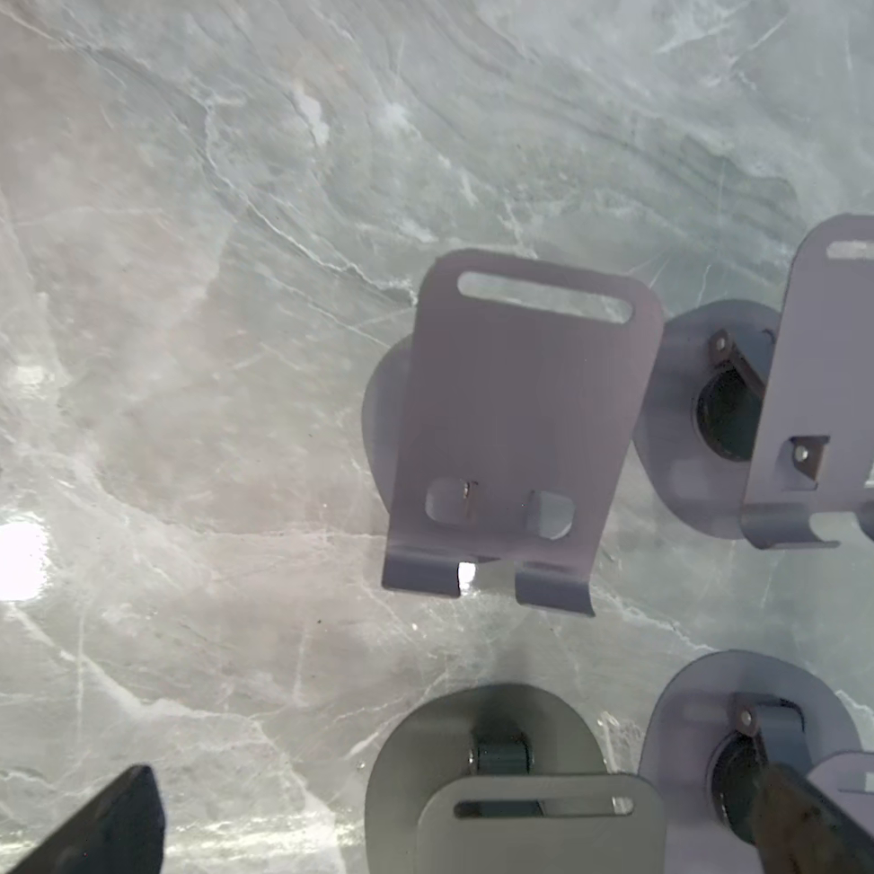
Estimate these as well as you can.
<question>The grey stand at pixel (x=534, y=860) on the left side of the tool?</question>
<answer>no</answer>
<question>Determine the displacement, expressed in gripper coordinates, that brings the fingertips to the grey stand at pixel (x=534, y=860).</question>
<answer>right 1.7 cm, down 5.3 cm and forward 2.4 cm</answer>
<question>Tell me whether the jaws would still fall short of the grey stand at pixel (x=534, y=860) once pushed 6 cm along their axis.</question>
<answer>no</answer>
